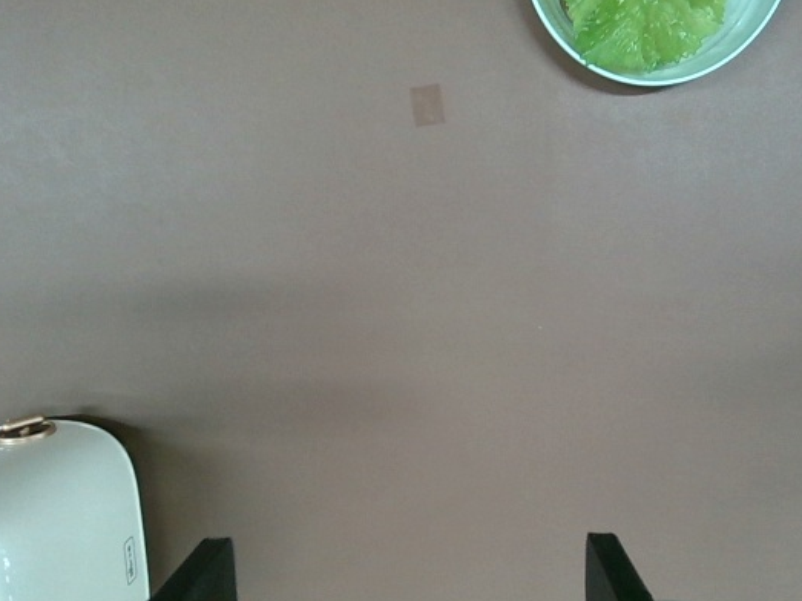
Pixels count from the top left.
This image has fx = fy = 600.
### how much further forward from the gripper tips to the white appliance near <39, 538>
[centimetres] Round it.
23 centimetres

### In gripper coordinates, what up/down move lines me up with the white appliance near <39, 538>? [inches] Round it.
4 inches down

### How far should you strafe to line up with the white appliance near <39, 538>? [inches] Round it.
11 inches left

